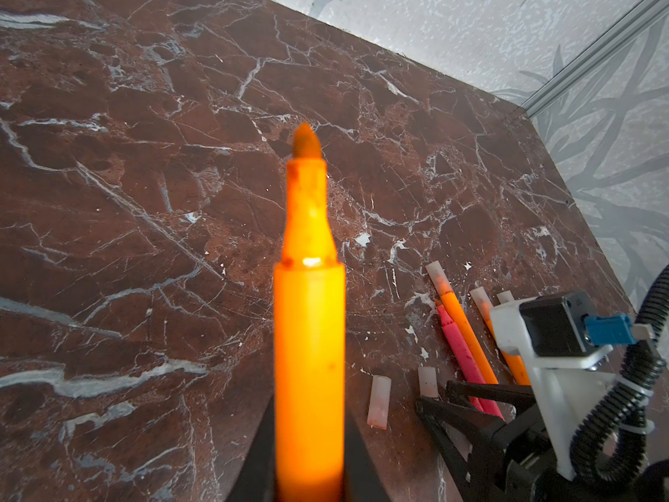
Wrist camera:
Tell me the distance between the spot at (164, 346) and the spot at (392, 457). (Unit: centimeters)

19.6 cm.

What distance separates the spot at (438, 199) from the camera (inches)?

16.1 in.

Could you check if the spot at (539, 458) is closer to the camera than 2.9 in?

No.

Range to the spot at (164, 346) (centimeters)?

18.7 cm.

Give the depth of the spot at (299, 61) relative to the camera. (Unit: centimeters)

38.7 cm.

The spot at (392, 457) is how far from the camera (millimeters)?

235 mm.

